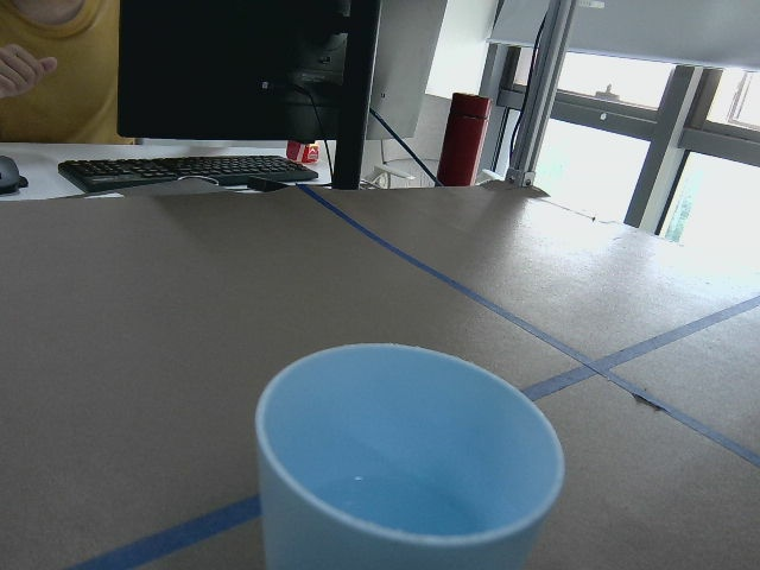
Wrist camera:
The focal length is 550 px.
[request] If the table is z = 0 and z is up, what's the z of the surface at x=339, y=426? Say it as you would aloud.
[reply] six centimetres
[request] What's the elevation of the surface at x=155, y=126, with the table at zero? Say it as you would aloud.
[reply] six centimetres
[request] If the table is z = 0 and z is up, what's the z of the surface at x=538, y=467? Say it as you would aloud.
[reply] seven centimetres
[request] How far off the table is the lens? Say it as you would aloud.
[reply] seventeen centimetres
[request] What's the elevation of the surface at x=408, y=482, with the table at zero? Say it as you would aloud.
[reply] four centimetres
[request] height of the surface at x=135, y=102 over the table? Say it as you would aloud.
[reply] eight centimetres
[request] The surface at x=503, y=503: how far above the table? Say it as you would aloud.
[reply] five centimetres
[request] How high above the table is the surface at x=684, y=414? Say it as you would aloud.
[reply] zero centimetres
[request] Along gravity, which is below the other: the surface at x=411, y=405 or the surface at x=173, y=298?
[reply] the surface at x=173, y=298
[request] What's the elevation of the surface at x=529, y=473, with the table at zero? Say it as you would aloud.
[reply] seven centimetres
